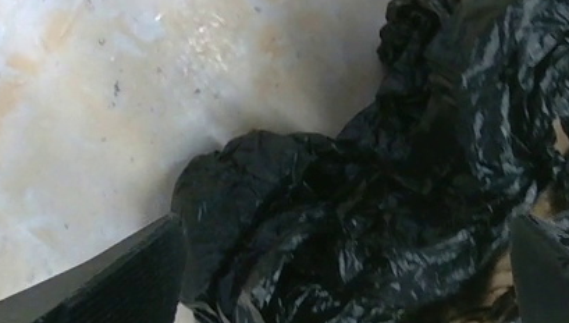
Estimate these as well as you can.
lens-to-bag at (416,194) distance: 21.1cm
lens-to-point (267,224) distance: 22.6cm
lens-to-point (262,300) distance: 20.7cm
lens-to-point (156,50) distance: 26.1cm
lens-to-point (137,92) distance: 25.8cm
lens-to-point (169,258) distance: 13.9cm
Euclidean distance the bag at (416,194) to point (262,300): 6.5cm
dist point (476,261) to point (137,92): 15.3cm
